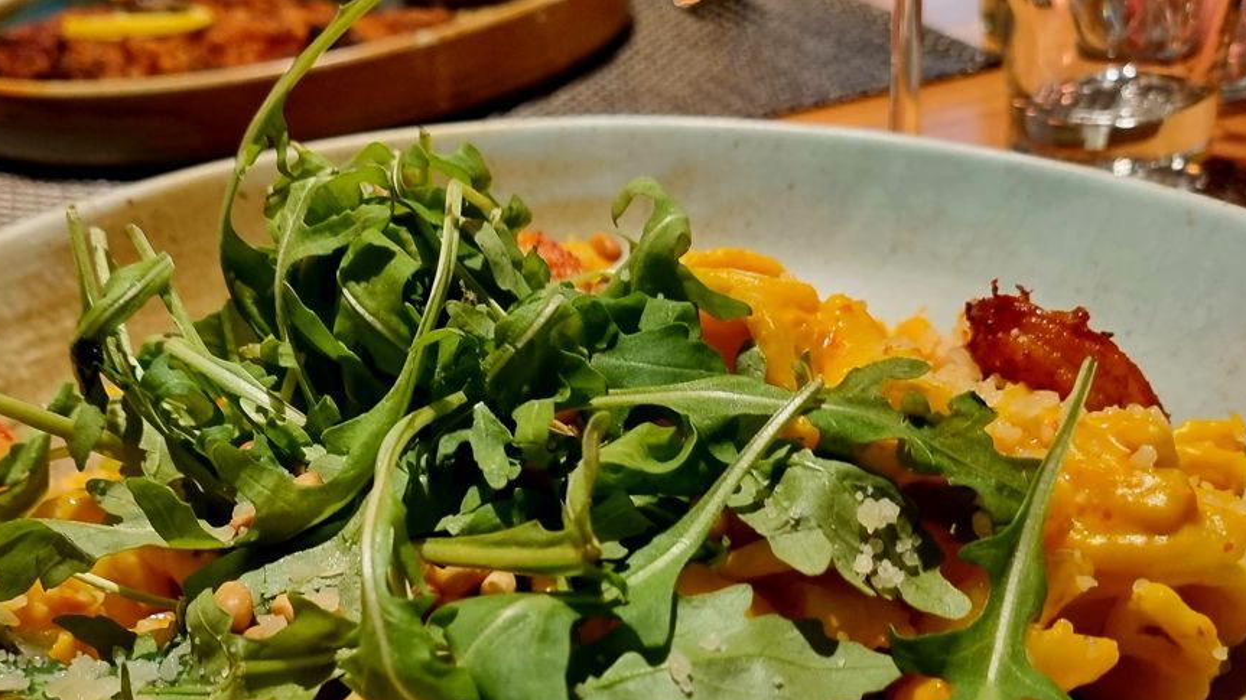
In this picture, how far from the camera is the lemon slice? Report lengths in centimeters.
66 centimeters
Need to know if the food in background bowl seen at (172, 33) is further from the camera than pixel (1236, 234). (yes/no)
yes
I'd like to know the distance between the lemon slice seen at (134, 23) and pixel (327, 339). Report lengths in centimeters.
32 centimeters
Depth reading at pixel (1219, 300)? Report lengths in centimeters.
40 centimeters
